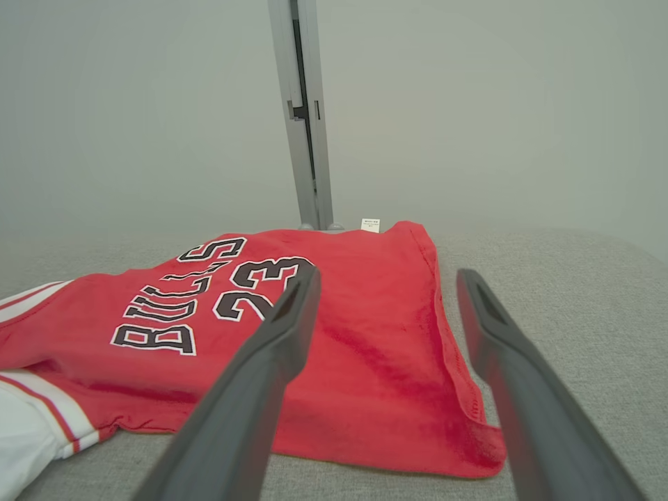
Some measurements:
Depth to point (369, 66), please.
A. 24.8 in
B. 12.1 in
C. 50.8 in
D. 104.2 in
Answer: A.
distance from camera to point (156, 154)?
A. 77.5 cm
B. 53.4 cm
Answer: A.
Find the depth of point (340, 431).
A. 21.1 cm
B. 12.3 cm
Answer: A.
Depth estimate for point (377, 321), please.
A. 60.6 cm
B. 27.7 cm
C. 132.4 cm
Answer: B.
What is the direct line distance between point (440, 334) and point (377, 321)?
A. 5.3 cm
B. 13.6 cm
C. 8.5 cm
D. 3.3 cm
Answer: A.
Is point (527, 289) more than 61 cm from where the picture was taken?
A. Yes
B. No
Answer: B.
